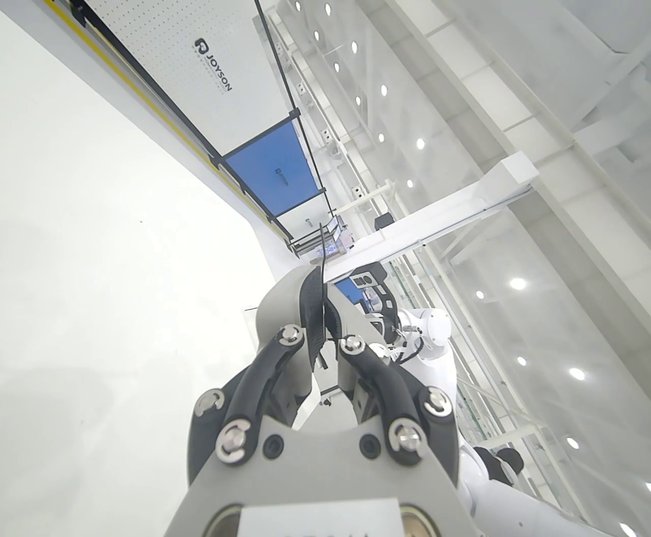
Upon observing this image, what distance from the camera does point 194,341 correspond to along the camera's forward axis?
295 mm

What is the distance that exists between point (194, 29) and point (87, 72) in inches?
22.96

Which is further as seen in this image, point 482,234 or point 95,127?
point 482,234

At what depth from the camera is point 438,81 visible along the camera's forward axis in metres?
2.910

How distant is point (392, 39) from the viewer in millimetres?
3257

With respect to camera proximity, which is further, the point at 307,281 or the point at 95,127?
the point at 95,127

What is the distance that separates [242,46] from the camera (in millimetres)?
1341

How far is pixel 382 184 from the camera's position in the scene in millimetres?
4574

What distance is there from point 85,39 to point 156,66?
0.324m

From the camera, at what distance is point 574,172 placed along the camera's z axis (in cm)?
204.1

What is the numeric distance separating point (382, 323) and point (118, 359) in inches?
13.56

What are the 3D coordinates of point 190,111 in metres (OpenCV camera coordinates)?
(-0.864, -1.090, 1.552)

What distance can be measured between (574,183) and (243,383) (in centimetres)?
315.7

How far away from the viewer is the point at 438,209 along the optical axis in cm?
271.6

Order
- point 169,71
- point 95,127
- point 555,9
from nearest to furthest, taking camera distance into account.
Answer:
point 95,127
point 169,71
point 555,9

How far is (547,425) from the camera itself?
3.464m

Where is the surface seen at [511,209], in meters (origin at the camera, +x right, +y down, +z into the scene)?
(2.301, -0.722, 2.661)
